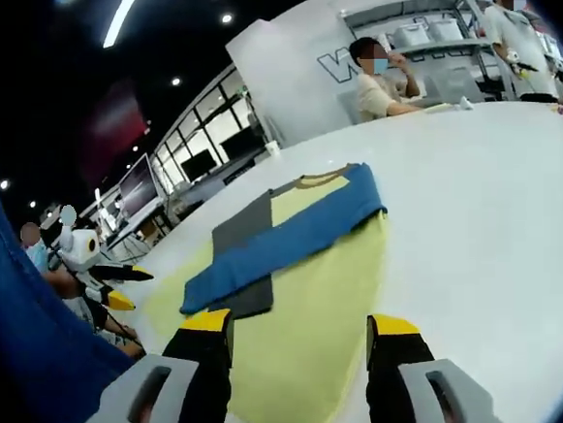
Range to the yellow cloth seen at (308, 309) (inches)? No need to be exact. 7 inches
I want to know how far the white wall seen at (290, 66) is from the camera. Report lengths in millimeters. 2379 millimeters
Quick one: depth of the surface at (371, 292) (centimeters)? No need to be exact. 15 centimeters
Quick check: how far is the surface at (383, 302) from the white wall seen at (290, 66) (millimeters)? 3097 millimeters
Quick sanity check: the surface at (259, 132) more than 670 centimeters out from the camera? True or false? False
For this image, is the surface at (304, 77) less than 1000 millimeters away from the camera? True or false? False
